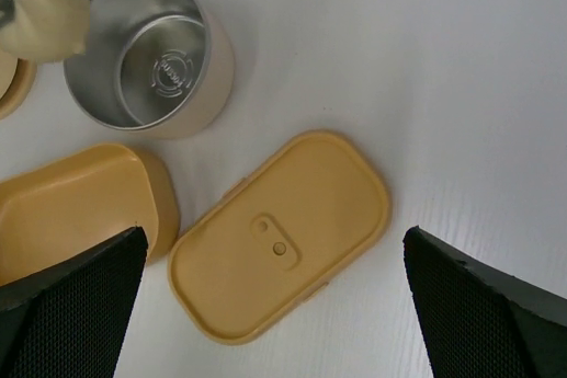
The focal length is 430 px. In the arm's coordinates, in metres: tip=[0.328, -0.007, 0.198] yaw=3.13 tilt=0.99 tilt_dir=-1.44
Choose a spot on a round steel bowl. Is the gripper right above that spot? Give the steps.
Round steel bowl: pixel (152, 63)
Spot straight below the gripper: (326, 226)
Error right in the picture ≈ -0.146 m
Error up in the picture ≈ 0.135 m
Picture right, in the arm's axes = (cos(yaw), sin(yaw)) = (cos(3.13), sin(3.13)) = (-1.000, 0.012)
Picture up, in the arm's axes = (-sin(yaw), cos(yaw)) = (-0.012, -1.000)
Move = error right × picture right + error up × picture up = -0.146 × (-1.000, 0.012) + 0.135 × (-0.012, -1.000) = (0.144, -0.137) m
Goal = tip + move = (0.328, -0.007) + (0.144, -0.137) = (0.472, -0.144) m
Distance to move = √(0.144² + (-0.137)²) = 0.199 m
Lined up (within 0.02 m)? 0.199 ≥ 0.02, so no
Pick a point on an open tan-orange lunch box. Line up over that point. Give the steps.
Open tan-orange lunch box: pixel (54, 210)
Spot straight below the gripper: (326, 226)
Error right in the picture ≈ -0.240 m
Error up in the picture ≈ 0.011 m
Picture right, in the arm's axes = (cos(yaw), sin(yaw)) = (cos(3.13), sin(3.13)) = (-1.000, 0.012)
Picture up, in the arm's axes = (-sin(yaw), cos(yaw)) = (-0.012, -1.000)
Move = error right × picture right + error up × picture up = -0.240 × (-1.000, 0.012) + 0.011 × (-0.012, -1.000) = (0.240, -0.014) m
Goal = tip + move = (0.328, -0.007) + (0.240, -0.014) = (0.568, -0.021) m
Distance to move = √(0.240² + (-0.014)²) = 0.240 m
Lined up before the move (within 0.02 m)? 0.240 ≥ 0.02, so no
